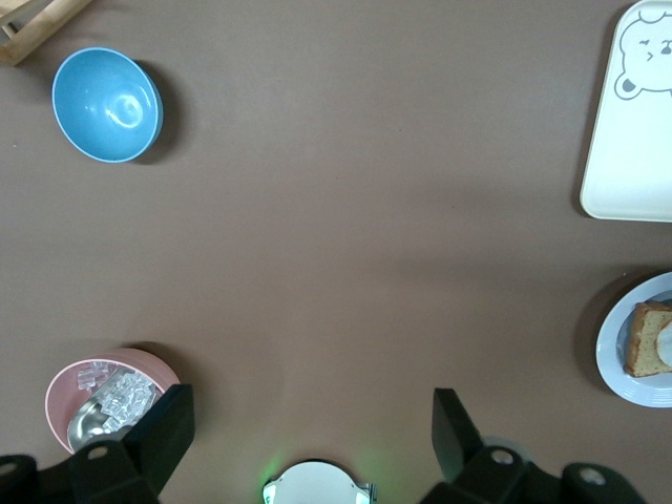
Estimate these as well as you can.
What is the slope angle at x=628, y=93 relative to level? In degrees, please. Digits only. 0
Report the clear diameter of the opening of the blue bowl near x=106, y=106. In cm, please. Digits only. 12.3
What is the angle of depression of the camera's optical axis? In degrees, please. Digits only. 74
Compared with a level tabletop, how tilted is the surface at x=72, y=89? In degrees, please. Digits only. 48
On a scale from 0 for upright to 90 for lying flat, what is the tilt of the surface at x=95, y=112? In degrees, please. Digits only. 58
